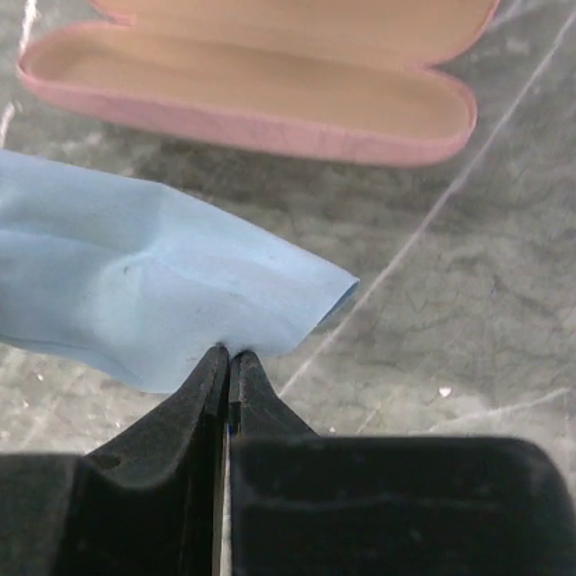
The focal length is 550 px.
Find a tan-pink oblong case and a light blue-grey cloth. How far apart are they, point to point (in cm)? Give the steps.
Tan-pink oblong case: at (273, 60), depth ≈ 21.1 cm
Light blue-grey cloth: at (119, 274), depth ≈ 16.7 cm
Offset across the image ≈ 9.8 cm
Depth offset = 21.1 − 16.7 = 4.4 cm
Straight-line distance = √(offset across the image² + depth offset²) = √(9.8² + 4.4²) = 10.7 cm
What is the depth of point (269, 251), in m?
0.157
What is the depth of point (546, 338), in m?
0.212
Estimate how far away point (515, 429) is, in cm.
21.6
